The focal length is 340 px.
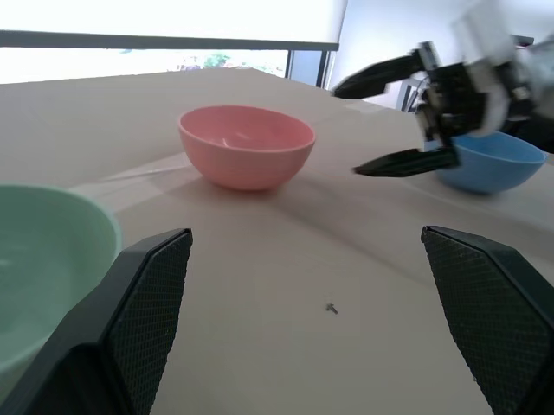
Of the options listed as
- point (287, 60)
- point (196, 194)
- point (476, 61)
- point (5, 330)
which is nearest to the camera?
point (5, 330)

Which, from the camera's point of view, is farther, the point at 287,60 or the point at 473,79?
the point at 287,60

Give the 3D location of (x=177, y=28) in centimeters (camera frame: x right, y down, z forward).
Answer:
(-26.8, -48.8, 90.5)

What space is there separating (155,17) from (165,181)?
720 mm

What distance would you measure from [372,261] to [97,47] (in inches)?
32.91

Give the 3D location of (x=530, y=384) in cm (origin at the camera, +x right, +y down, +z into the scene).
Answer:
(4.6, 3.2, 6.1)

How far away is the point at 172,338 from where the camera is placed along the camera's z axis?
0.278 feet

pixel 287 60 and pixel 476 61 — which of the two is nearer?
pixel 476 61

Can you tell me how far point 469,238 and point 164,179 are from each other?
0.309m

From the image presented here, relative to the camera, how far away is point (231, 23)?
3.364 feet

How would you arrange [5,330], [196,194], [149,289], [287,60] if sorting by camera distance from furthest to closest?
1. [287,60]
2. [196,194]
3. [5,330]
4. [149,289]

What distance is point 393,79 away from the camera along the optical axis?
0.296 metres

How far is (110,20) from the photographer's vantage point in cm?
78.4

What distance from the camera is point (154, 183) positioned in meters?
0.334

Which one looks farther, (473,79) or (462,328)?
(473,79)

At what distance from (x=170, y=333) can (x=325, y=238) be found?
0.216 m

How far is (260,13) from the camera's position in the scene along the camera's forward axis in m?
1.091

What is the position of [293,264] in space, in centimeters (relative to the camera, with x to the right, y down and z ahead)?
(1.2, 4.2, 25.4)

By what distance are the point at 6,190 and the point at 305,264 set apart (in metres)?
0.199

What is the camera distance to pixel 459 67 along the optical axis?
265 mm

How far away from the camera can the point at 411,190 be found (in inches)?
15.22

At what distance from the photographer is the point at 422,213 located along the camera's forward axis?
1.130ft

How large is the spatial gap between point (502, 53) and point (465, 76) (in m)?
0.029
